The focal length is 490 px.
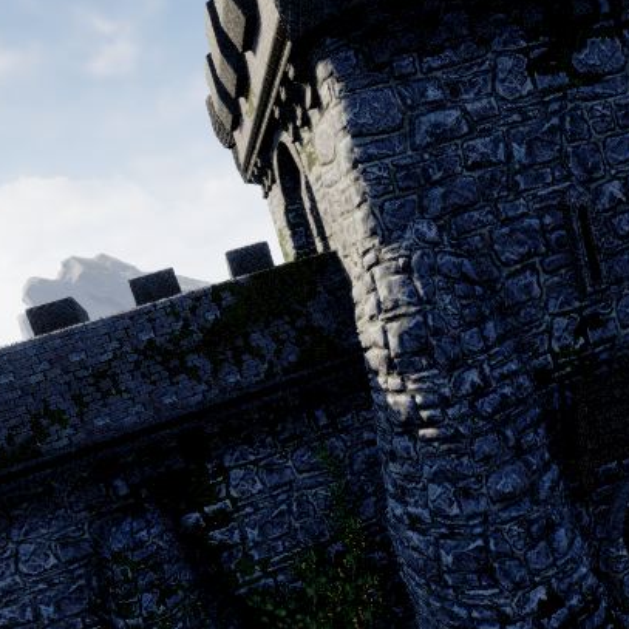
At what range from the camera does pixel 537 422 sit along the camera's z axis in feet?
31.5

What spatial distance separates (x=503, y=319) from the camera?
967cm

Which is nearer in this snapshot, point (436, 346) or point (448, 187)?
point (436, 346)

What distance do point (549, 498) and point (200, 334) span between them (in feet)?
25.7

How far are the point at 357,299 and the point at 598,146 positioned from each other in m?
5.49

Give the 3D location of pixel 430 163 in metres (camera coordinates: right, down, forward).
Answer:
(2.09, -2.70, 9.32)

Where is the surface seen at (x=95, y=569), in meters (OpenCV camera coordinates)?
(-5.16, 6.01, 10.99)

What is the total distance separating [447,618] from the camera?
9247 millimetres

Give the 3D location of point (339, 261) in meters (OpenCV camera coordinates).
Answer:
(0.57, -1.17, 11.66)

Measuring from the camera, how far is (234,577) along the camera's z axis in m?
11.7

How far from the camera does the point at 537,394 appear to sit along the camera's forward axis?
9724 millimetres

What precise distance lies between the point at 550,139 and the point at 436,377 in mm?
5081

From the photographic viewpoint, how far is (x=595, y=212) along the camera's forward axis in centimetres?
1006

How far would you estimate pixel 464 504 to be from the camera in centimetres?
871

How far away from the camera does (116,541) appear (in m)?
10.5

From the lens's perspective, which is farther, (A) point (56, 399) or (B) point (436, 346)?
(A) point (56, 399)

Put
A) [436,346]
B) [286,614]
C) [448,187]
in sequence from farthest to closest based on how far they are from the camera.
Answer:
[286,614]
[448,187]
[436,346]

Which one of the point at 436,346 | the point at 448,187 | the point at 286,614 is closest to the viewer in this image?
the point at 436,346

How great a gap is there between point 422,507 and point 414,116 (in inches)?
284

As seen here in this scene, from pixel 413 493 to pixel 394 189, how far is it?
18.9ft

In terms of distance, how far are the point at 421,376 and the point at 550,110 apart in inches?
221

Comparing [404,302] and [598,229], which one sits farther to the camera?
[598,229]

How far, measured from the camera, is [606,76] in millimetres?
10053
